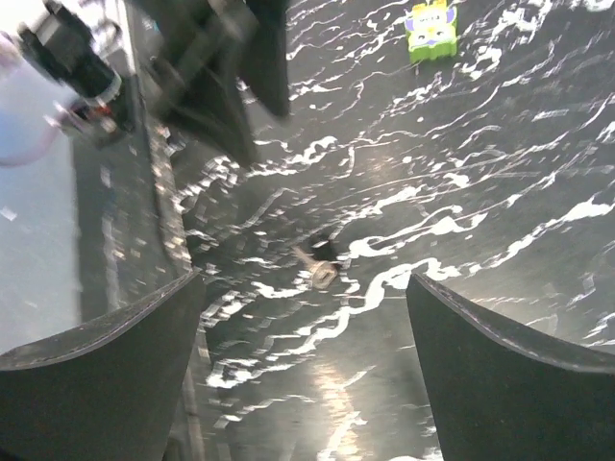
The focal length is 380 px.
<question>camera-to-point at (327,60) minus camera-to-point at (278,424)?</question>
<answer>146 millimeters</answer>
<question>Along the viewing direction, how far away is the point at (56,341)?</question>
<answer>82 millimeters</answer>
<question>If I'm looking through this camera, how far away is the point at (49,191)?</question>
<answer>546 millimeters</answer>
<question>Report the depth value at the point at (441,309).</question>
<answer>113 millimeters</answer>
<question>please estimate depth for the point at (560,138)</question>
<answer>332 millimeters</answer>
<question>Camera-to-point at (108,230) range?</question>
<answer>475 millimeters</answer>
<question>Straight-line distance, the point at (327,60) to the point at (108,230)?</question>
<answer>348 millimeters</answer>
<question>Straight-line distance, the point at (441,309) to the point at (49,191)?</question>
<answer>609 millimeters</answer>
